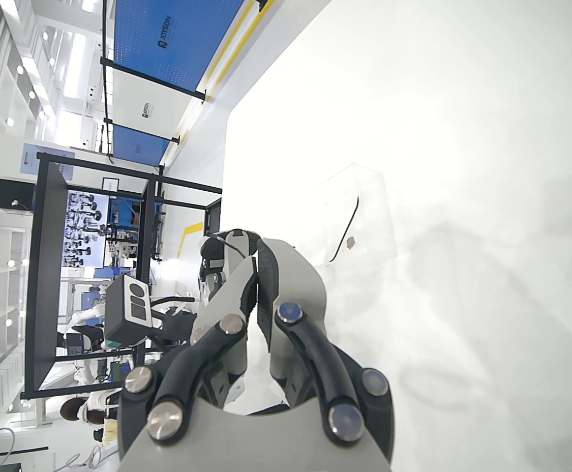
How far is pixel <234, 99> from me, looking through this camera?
2.52 m.
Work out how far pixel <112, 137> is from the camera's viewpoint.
3.92 m.
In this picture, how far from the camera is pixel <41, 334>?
0.66 m.
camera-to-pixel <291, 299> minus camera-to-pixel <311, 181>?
-0.28 m.
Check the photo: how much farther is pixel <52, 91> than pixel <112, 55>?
1.04 m.
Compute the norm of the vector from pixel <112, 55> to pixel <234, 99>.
1.75 m.
